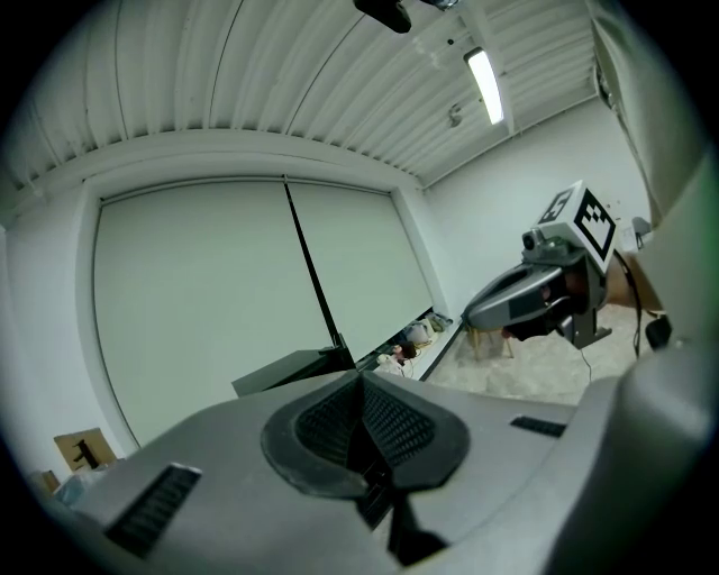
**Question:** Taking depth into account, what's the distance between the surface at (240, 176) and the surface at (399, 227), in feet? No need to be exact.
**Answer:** 7

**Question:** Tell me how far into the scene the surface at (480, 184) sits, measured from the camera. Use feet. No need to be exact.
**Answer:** 8

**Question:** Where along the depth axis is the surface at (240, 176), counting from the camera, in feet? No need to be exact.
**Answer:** 4

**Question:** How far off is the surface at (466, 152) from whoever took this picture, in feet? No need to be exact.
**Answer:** 7

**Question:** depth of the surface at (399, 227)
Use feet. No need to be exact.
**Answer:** 8

